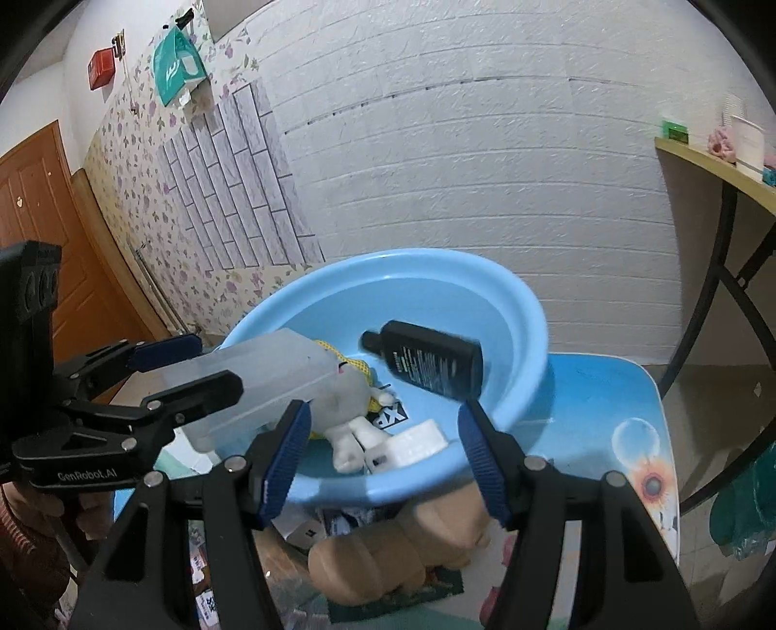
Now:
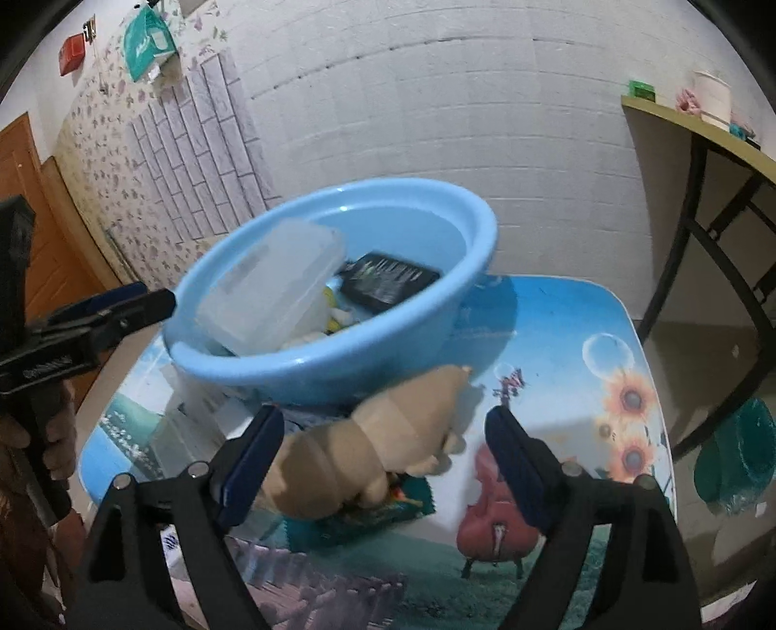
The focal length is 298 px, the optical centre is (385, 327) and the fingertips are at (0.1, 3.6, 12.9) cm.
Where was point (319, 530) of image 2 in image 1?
[360, 608]
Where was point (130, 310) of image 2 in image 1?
[187, 402]
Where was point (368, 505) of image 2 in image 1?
[405, 591]
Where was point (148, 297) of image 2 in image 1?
[208, 382]
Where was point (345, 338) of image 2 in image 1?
[397, 479]
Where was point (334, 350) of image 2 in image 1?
[387, 490]
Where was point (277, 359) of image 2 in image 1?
[332, 486]
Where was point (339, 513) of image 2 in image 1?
[380, 599]
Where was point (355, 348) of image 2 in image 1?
[407, 489]
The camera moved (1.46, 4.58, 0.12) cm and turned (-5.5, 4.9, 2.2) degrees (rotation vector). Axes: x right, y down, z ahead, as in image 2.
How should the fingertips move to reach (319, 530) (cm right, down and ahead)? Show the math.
In image 1: (360, 608)
Lens distortion: too large to triangulate
Depth by eye ≈ 13.9 cm
Right of the camera ≈ -3.8 cm
Down from the camera ≈ 11.7 cm
From the fingertips = (right, down, depth) - fingertips = (-3.8, 11.7, 13.9) - (0.1, 3.6, 12.9) = (-3.9, 8.1, 1.0) cm
Would closing now pinch that exact spot? no
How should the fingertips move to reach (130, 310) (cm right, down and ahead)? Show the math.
In image 1: (187, 402)
Lens distortion: too large to triangulate
Depth by eye ≈ 11.7 cm
Right of the camera ≈ -13.7 cm
Down from the camera ≈ -0.9 cm
From the fingertips = (right, down, depth) - fingertips = (-13.7, -0.9, 11.7) - (0.1, 3.6, 12.9) = (-13.8, -4.5, -1.2) cm
Would closing now pinch that exact spot? no
